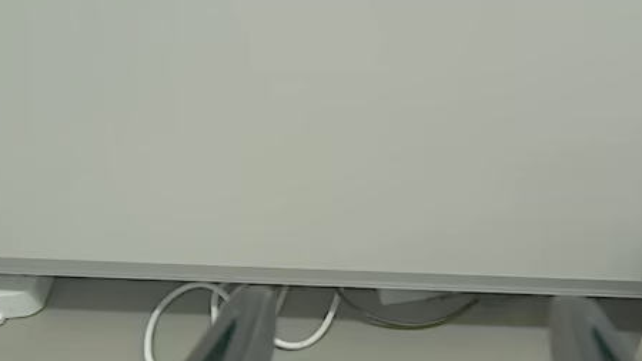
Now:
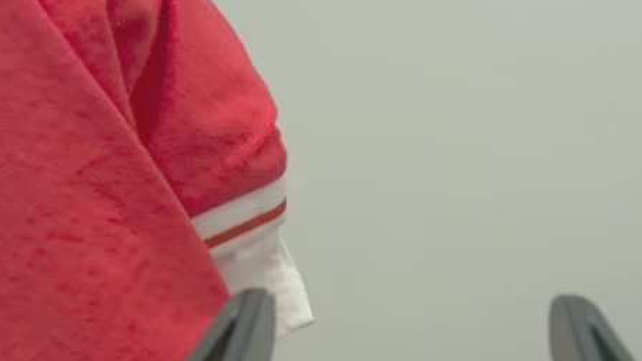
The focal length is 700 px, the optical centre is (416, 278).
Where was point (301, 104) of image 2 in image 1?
out of view
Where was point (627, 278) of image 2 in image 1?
out of view
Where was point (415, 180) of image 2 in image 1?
out of view
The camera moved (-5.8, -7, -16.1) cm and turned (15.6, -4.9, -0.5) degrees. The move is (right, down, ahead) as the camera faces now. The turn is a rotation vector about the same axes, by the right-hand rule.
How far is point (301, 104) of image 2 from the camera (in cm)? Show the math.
Match in image 1: out of view, so can't triangulate
Depth by eye ~ 71.5 cm
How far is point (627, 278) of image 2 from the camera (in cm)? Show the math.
Match in image 1: out of view, so can't triangulate
Depth by eye ~ 72.7 cm
